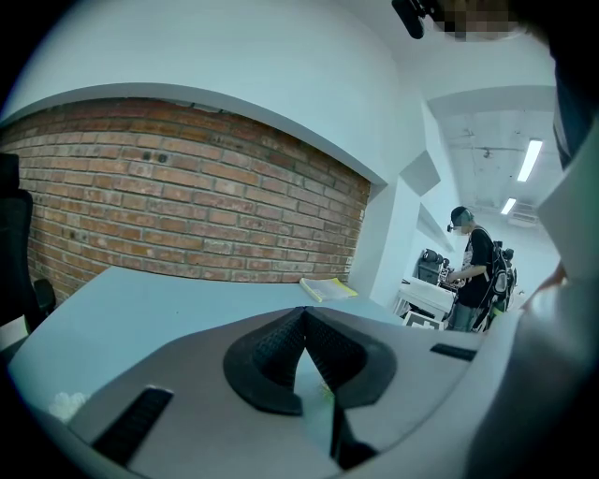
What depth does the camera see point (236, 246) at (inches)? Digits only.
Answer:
21.7
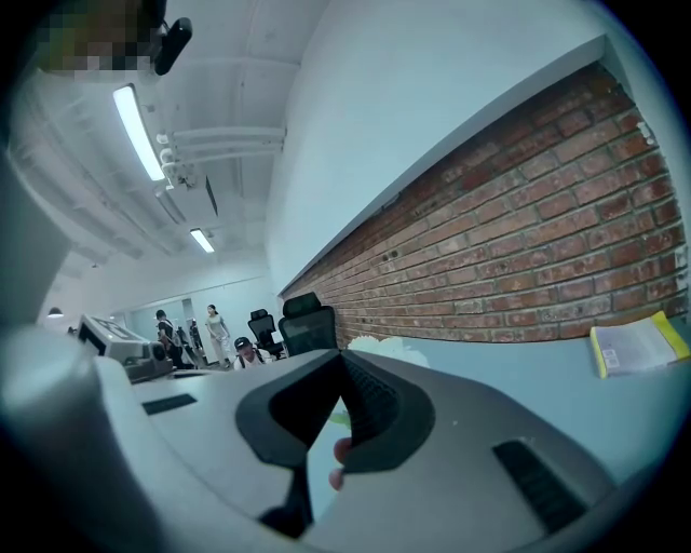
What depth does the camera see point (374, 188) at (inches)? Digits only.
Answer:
24.2
